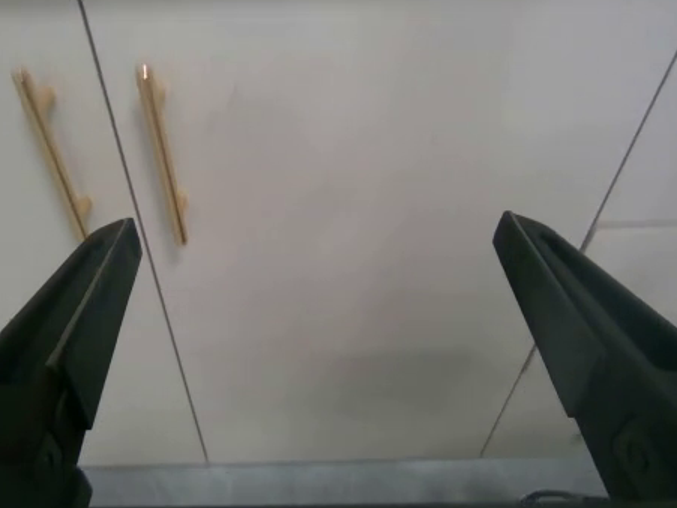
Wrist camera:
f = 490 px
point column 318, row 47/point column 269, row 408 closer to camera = point column 318, row 47
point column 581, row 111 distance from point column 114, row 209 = 34.8 cm
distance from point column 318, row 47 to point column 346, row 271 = 20.3 cm
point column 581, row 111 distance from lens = 35.6 cm
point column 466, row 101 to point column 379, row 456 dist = 55.9 cm
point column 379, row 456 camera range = 73.0 cm
